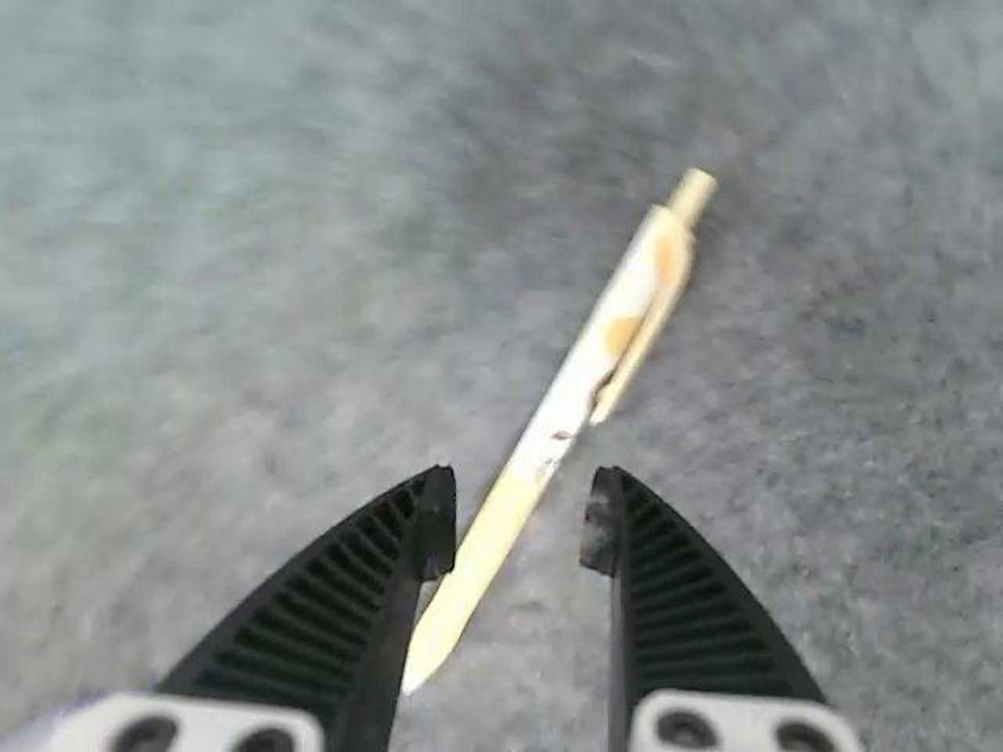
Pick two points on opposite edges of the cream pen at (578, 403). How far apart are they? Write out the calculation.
Real size: about 15.2 cm
Endpoints: (419, 685), (709, 174)
Size in pixels = sqrt((709 - 419)^2 + (685 - 174)^2) = 588 px
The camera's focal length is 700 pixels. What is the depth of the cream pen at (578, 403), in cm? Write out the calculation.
Distance = focal length * real size / size in pixels = 700 * 15.2 / 588 = 18.1 cm
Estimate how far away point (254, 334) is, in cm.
19.0
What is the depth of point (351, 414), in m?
0.188
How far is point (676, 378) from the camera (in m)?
0.172
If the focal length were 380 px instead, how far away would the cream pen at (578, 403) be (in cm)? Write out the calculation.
Distance = focal length * real size / size in pixels = 380 * 15.2 / 588 = 9.8 cm
